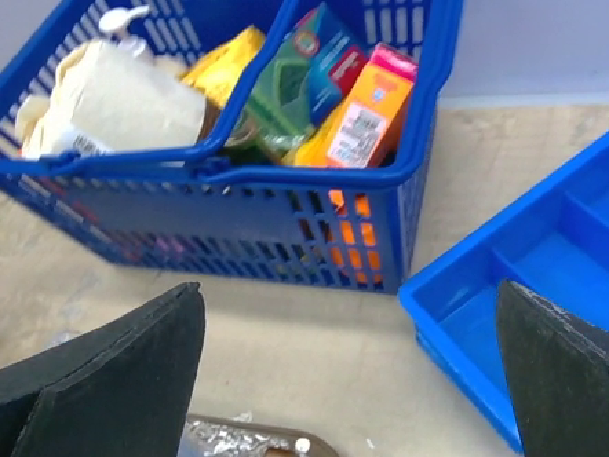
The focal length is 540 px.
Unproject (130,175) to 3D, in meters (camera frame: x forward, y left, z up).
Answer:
(0.383, 0.119, 0.036)

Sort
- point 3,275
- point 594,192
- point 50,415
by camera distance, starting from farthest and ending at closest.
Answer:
point 3,275, point 594,192, point 50,415

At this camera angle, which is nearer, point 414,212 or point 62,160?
point 62,160

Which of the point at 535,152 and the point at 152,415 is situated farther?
the point at 535,152

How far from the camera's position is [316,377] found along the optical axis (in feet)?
1.535

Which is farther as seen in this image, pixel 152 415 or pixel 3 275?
pixel 3 275

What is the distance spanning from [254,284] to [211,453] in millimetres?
203

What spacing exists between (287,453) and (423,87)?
0.804ft

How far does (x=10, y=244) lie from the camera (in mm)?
668

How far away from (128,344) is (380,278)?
1.254ft

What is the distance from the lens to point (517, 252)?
0.455 metres

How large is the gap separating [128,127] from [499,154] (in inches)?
14.25

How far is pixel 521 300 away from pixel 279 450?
0.255 metres

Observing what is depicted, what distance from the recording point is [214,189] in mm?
385

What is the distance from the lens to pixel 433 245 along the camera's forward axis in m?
0.511

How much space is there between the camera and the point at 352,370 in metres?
0.462

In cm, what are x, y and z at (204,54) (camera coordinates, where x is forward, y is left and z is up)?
(62.5, 11.2, 19.8)

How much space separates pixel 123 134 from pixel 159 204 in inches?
2.30

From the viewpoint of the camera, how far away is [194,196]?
0.404 m

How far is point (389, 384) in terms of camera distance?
1.465 ft

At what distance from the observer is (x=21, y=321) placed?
593 mm

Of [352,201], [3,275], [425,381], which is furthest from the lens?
[3,275]

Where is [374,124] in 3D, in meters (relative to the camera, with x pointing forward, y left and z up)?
(0.432, -0.056, 0.083)
